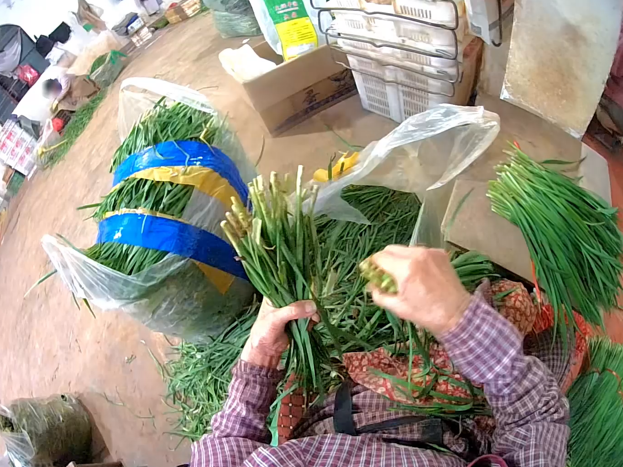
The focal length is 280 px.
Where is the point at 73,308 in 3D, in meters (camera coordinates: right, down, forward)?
(-1.354, 0.422, 1.132)

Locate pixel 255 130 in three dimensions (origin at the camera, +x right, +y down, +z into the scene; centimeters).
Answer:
(-26.5, -50.6, 128.9)

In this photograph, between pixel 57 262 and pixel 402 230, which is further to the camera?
pixel 402 230

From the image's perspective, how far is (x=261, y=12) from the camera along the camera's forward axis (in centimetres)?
93.2

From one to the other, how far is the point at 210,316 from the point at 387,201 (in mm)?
629

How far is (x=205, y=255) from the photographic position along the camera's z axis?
1.662 ft

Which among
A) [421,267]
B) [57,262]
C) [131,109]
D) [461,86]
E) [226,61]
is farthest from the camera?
[226,61]

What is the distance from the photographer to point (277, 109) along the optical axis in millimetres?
1106

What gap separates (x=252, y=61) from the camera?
0.980 m

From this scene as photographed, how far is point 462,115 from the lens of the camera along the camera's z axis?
0.378 meters

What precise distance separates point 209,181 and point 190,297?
0.795 ft

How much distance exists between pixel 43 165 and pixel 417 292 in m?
4.113

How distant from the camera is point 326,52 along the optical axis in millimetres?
935

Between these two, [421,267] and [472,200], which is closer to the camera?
[421,267]

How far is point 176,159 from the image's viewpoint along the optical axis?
19.27 inches

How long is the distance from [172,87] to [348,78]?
0.864 m

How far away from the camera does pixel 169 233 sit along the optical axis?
0.459 m

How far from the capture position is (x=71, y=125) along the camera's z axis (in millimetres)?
2364

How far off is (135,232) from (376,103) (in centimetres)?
100.8

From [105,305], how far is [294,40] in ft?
3.884

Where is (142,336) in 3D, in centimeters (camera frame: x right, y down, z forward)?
(-68.2, 41.9, 93.6)

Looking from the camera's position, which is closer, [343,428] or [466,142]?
[343,428]

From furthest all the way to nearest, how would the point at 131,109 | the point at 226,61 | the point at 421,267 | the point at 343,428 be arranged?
the point at 226,61 > the point at 131,109 > the point at 343,428 > the point at 421,267
